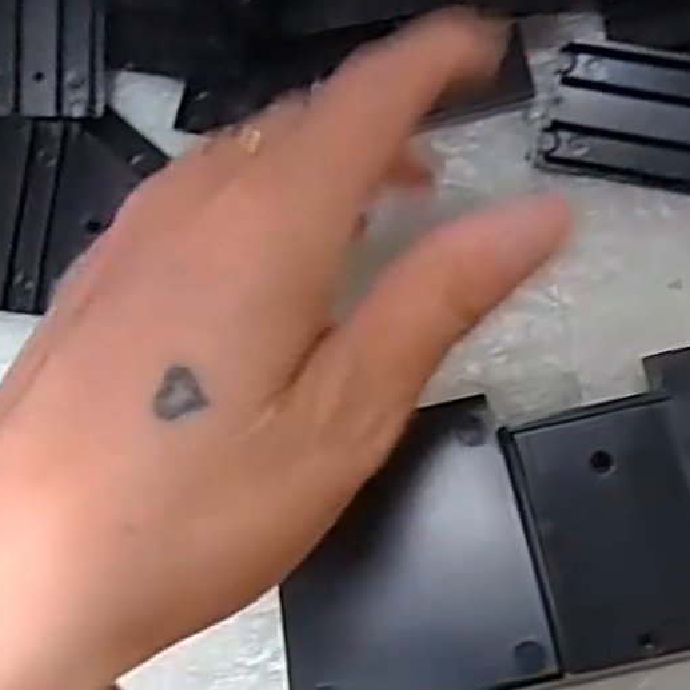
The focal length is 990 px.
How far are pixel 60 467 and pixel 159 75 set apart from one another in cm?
17.2

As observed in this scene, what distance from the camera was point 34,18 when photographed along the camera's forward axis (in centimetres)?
27.9

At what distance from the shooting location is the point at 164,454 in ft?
0.485

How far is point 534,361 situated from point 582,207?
1.78 inches

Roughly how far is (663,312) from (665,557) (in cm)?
7.3

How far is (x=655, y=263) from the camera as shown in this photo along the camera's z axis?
27.2cm

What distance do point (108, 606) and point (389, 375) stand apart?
59 millimetres

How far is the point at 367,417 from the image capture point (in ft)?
0.545

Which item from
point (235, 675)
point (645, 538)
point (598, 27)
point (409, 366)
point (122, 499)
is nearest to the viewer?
point (122, 499)

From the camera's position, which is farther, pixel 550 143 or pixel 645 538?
pixel 550 143

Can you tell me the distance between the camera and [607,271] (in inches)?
10.70

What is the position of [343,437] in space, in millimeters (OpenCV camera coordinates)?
(0, 15, 163)

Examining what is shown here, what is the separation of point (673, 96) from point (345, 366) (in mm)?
155

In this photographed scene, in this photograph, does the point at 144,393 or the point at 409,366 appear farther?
the point at 409,366

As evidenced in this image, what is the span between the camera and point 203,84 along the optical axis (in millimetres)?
287

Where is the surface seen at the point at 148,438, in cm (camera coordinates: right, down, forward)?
(-3.0, 1.4, 14.8)

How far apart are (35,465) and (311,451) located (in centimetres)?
4.3

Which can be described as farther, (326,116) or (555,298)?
(555,298)

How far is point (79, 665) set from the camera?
0.480 ft

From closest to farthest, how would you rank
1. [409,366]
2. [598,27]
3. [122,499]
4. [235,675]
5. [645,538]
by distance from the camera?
[122,499] → [409,366] → [645,538] → [235,675] → [598,27]

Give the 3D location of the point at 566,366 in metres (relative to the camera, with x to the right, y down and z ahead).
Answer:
(0.060, 0.006, 0.268)

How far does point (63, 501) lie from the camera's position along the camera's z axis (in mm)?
146

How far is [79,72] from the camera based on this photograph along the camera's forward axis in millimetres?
277
